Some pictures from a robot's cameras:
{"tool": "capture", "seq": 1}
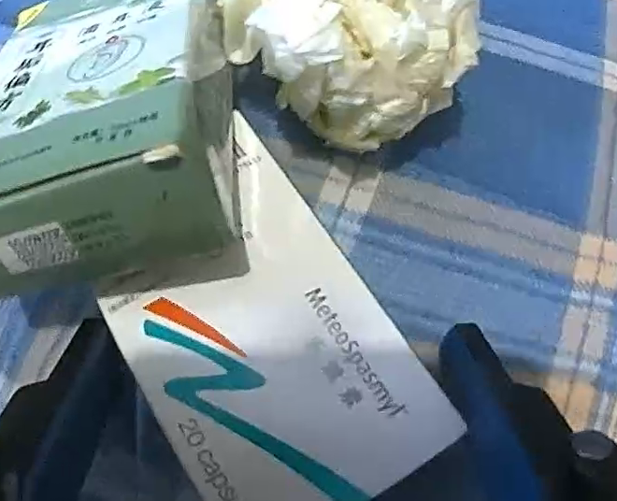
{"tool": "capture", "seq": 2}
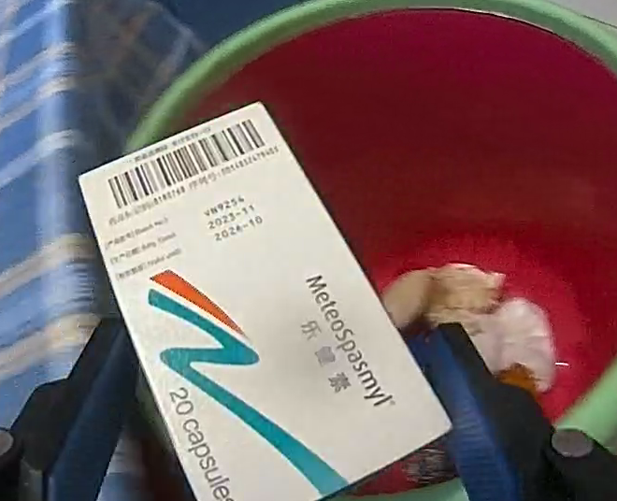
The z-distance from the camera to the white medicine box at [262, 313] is 11 centimetres.
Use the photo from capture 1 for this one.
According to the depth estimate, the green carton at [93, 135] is 9 centimetres from the camera.
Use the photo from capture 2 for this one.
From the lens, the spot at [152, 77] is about 47 centimetres away.
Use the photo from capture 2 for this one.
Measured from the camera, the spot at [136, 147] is 26 centimetres away.
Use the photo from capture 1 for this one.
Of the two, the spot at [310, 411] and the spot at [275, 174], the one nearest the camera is the spot at [310, 411].
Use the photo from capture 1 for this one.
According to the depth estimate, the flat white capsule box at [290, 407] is 10 centimetres from the camera.
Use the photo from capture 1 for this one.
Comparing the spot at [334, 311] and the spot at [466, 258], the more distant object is the spot at [466, 258].
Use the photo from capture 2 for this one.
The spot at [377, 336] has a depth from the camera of 11 centimetres.
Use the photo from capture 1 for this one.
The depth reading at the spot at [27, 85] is 11 centimetres.
